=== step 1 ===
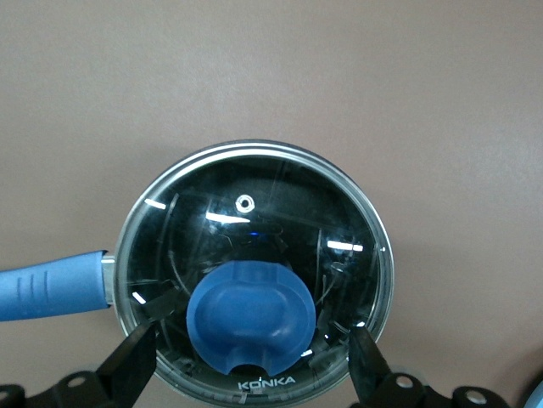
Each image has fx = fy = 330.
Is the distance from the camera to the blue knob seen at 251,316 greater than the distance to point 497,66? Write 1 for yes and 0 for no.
0
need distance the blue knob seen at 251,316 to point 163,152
approximately 178 mm
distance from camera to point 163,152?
approximately 274 mm
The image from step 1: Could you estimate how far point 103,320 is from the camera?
approximately 291 mm
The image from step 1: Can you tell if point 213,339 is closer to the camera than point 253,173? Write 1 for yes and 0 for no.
1
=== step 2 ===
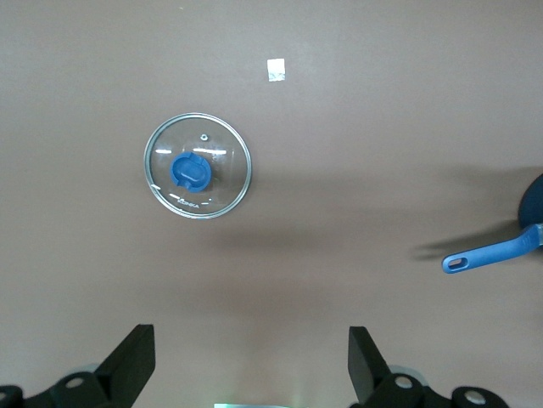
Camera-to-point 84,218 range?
approximately 559 mm
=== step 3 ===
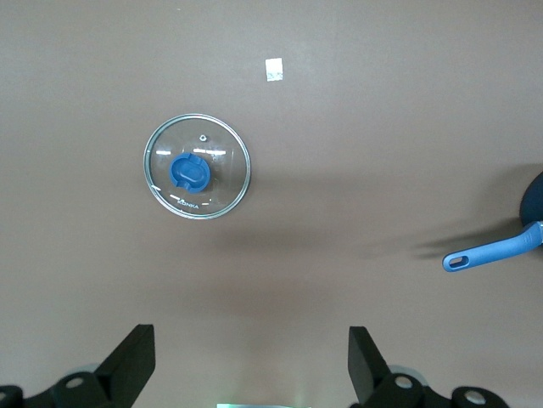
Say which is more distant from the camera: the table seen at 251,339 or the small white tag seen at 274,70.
the table
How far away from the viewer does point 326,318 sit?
approximately 612 mm
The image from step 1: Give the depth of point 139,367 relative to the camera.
approximately 133 mm
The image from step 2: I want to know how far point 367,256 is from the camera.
approximately 578 mm
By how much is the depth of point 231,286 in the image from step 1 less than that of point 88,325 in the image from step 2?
469 mm
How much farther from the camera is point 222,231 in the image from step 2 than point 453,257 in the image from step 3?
98 mm
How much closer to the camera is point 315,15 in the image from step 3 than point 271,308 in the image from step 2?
133 mm
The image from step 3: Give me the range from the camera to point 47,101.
approximately 510 mm
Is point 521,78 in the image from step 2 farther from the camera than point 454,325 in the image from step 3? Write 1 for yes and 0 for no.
0
